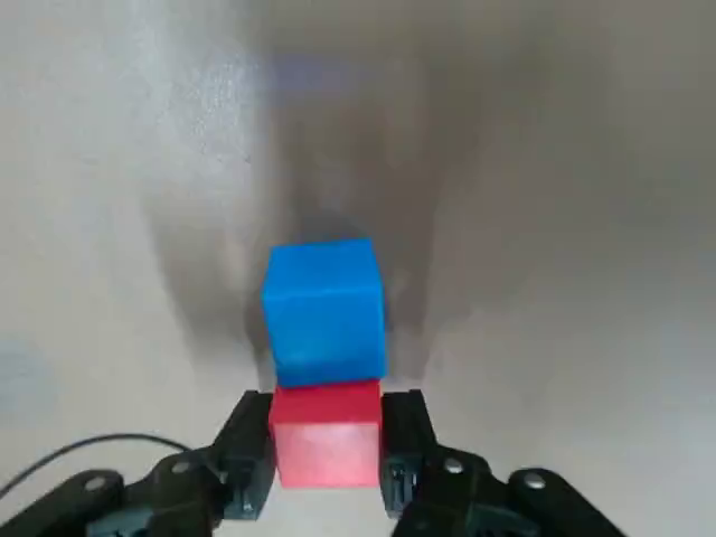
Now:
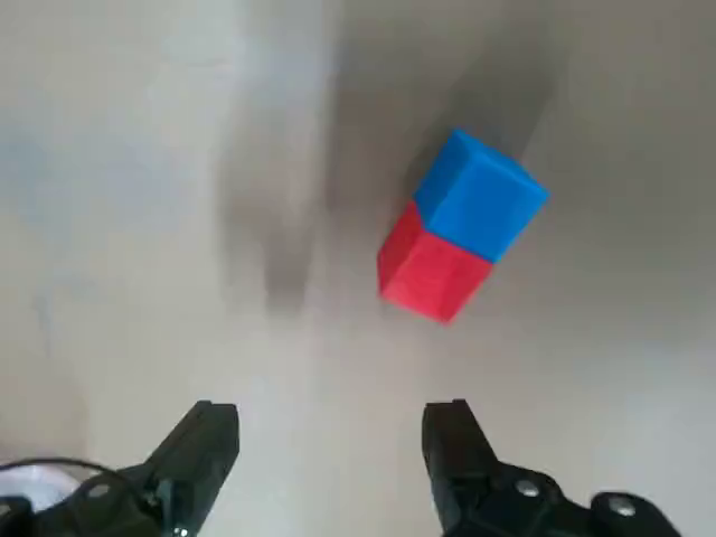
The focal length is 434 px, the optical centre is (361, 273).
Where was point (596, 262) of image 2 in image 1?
[536, 348]
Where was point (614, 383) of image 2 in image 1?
[596, 461]
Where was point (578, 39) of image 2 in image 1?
[438, 127]
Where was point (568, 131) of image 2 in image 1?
[458, 223]
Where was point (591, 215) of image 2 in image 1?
[513, 303]
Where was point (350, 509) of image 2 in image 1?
out of view
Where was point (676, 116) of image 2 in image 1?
[581, 184]
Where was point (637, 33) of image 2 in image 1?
[505, 107]
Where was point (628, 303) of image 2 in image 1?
[586, 382]
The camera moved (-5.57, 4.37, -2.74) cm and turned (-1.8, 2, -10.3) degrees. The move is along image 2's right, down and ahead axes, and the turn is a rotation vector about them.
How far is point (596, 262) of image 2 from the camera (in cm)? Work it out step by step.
Same point in image 1: (536, 348)
Lens distortion: small
Without the rotation = (536, 348) rotated by (1.8, -2, 10.3) degrees = (503, 361)
Parallax in y = 361 - 262 = 99 px
Pixels from centre = 361 - 273 = 88 px
Depth = (focal length * move down - pixels from centre * move ahead) / parallax = (434 * 4.37 - 88 * (-2.74)) / 99 = (1896.58 - (-241.12)) / 99 = 2137.7 / 99 = 21.6 cm
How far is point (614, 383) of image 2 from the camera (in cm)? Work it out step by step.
Same point in image 1: (596, 461)
Lens distortion: small
Without the rotation = (596, 461) rotated by (1.8, -2, 10.3) degrees = (539, 478)
Parallax in y = 478 - 383 = 95 px
Pixels from centre = 478 - 273 = 205 px
Depth = (focal length * move down - pixels from centre * move ahead) / parallax = (434 * 4.37 - 205 * (-2.74)) / 95 = (1896.58 - (-561.7)) / 95 = 2458.28 / 95 = 25.9 cm
